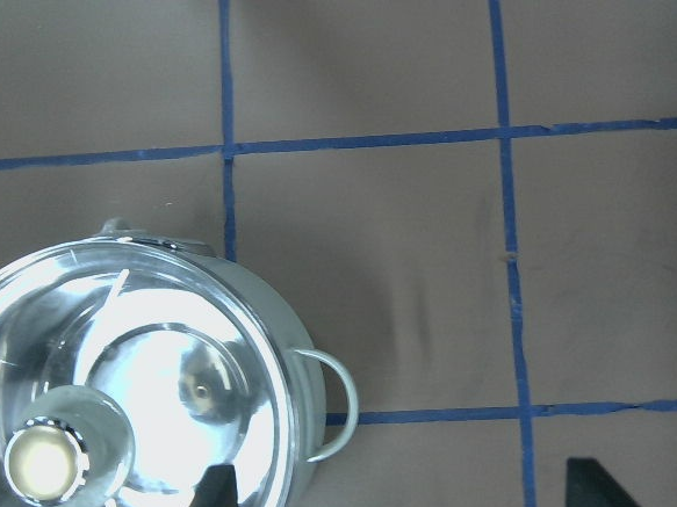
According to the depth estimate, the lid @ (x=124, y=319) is 41.3 centimeters from the camera.
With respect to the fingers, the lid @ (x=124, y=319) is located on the left.
